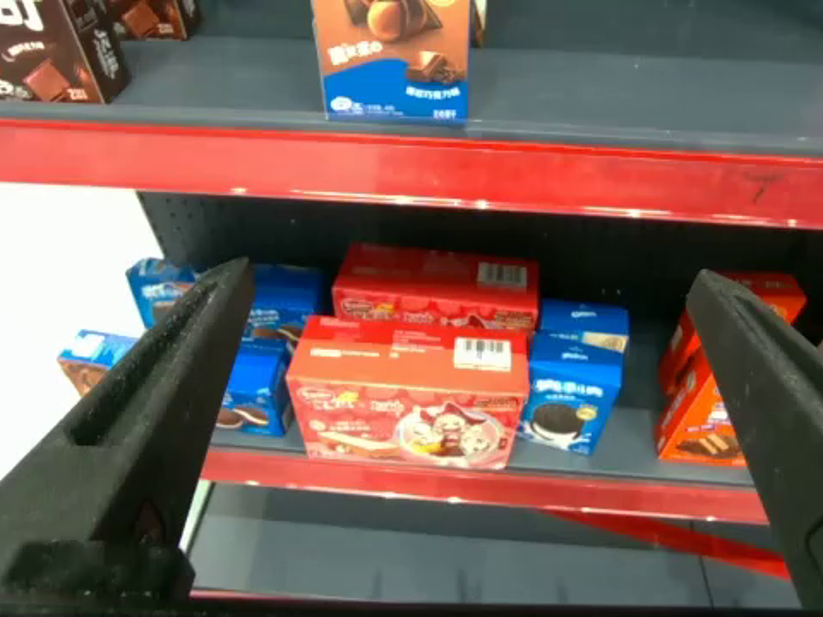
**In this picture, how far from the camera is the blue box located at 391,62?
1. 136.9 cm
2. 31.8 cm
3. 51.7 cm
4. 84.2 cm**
2

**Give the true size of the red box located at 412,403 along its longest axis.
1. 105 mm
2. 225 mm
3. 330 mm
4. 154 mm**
2

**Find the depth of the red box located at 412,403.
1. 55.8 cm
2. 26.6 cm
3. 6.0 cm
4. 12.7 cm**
1

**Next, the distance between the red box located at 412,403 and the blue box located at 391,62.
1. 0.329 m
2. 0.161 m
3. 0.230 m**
1

